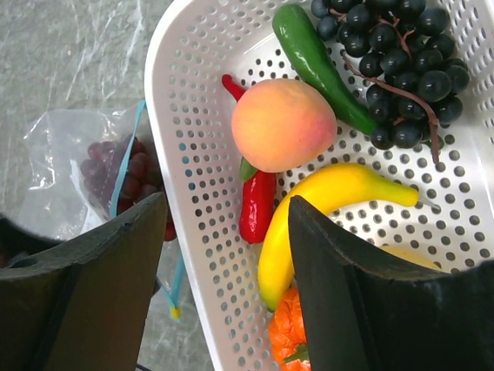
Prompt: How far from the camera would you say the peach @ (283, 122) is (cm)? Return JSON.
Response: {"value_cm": 23.3}

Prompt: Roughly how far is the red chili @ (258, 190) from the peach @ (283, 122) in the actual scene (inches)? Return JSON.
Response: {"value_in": 3.3}

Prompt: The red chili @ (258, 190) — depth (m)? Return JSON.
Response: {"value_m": 0.299}

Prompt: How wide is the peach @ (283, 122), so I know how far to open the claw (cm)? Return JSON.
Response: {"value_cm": 7.1}

